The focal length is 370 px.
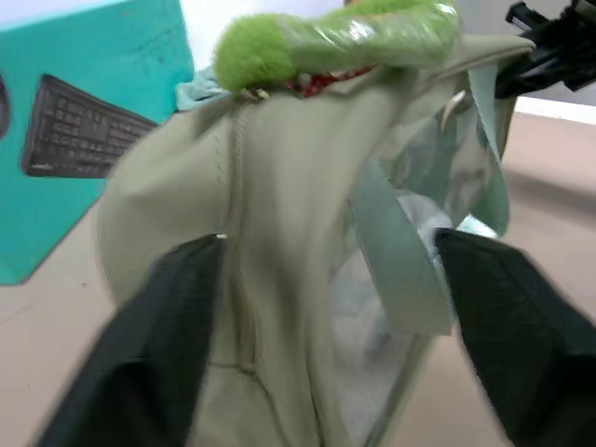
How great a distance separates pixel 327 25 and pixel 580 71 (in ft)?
0.658

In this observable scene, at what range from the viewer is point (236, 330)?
0.120m

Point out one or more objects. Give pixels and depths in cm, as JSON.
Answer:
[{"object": "keychain", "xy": [326, 42], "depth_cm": 10.5}]

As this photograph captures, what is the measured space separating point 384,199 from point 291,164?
34 mm

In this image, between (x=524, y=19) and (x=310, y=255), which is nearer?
(x=310, y=255)

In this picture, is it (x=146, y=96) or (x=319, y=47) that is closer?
(x=319, y=47)

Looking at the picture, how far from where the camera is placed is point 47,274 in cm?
28.2

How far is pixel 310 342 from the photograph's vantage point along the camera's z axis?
10.1 centimetres

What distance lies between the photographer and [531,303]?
65 mm

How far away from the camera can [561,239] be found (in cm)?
29.7

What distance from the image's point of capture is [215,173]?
0.360ft

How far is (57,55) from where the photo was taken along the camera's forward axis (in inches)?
12.57

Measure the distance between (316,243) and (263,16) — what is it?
0.227 feet

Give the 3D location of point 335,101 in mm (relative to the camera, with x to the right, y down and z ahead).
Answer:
(11, -37, 112)

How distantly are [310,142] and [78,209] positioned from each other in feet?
1.025

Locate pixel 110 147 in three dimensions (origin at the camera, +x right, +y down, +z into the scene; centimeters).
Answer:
(-20.3, -8.0, 38.9)

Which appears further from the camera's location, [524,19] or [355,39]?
[524,19]

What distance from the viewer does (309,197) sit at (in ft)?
0.326
